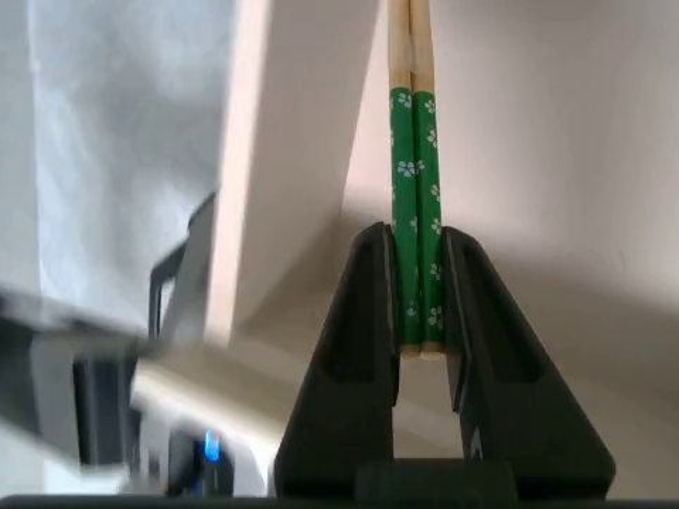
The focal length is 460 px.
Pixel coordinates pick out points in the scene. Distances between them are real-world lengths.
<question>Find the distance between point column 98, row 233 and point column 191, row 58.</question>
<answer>Approximately 47.1 centimeters.</answer>
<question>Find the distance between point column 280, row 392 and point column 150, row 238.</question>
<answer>Approximately 84.3 centimeters.</answer>
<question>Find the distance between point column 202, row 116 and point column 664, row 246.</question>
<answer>Approximately 77.5 centimeters.</answer>
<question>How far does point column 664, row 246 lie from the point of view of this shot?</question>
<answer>Looks like 29.2 centimeters.</answer>
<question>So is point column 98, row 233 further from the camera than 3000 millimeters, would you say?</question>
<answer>no</answer>
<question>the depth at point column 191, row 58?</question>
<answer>Roughly 84.1 centimeters.</answer>
